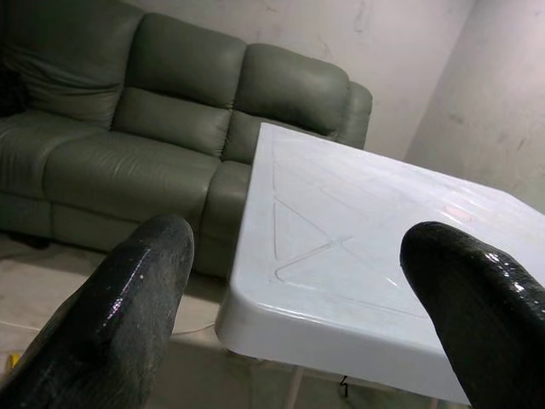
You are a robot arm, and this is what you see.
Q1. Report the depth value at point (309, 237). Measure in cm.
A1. 36.6 cm

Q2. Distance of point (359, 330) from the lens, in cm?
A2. 24.8 cm

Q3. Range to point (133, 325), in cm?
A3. 6.4 cm

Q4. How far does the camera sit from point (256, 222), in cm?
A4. 36.2 cm

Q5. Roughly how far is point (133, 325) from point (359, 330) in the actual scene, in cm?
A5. 21.5 cm

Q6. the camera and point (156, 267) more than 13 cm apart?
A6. no

